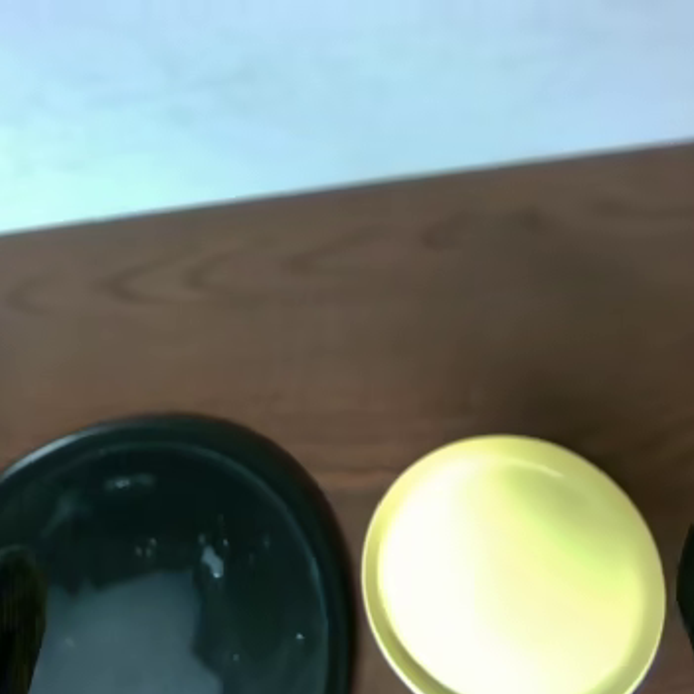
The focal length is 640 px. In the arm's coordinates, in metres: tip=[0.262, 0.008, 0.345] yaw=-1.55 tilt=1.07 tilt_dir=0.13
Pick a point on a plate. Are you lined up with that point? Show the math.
Plate: pixel (513, 574)
Going straight down, the gripper lands: below the image
Offset right in the image ≈ 0.046 m
Offset up in the image ≈ 0.106 m
Image right, in the arm's axes = (cos(yaw), sin(yaw)) = (cos(-1.55), sin(-1.55)) = (0.021, -1.000)
Image up, in the arm's axes = (-sin(yaw), cos(yaw)) = (1.000, 0.021)
Move = offset right * image right + offset up * image up = 0.046 * (0.021, -1.000) + 0.106 * (1.000, 0.021) = (0.107, -0.044) m
New position = tip + move = (0.262, 0.008) + (0.107, -0.044) = (0.369, -0.036) m
Distance to move = sqrt(0.107^2 + (-0.044)^2) = 0.116 m
Lined up (within 0.02 m)? 0.116 >= 0.02, so no
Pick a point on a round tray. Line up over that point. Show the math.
Round tray: pixel (289, 517)
Going straight down, the gripper lands: below the image
Offset right in the image ≈ -0.109 m
Offset up in the image ≈ 0.155 m
Image right, in the arm's axes = (cos(yaw), sin(yaw)) = (cos(-1.55), sin(-1.55)) = (0.021, -1.000)
Image up, in the arm's axes = (-sin(yaw), cos(yaw)) = (1.000, 0.021)
Move = offset right * image right + offset up * image up = -0.109 * (0.021, -1.000) + 0.155 * (1.000, 0.021) = (0.153, 0.112) m
New position = tip + move = (0.262, 0.008) + (0.153, 0.112) = (0.415, 0.120) m
Distance to move = sqrt(0.153^2 + 0.112^2) = 0.190 m
Lined up before the move (within 0.02 m)? 0.190 >= 0.02, so no
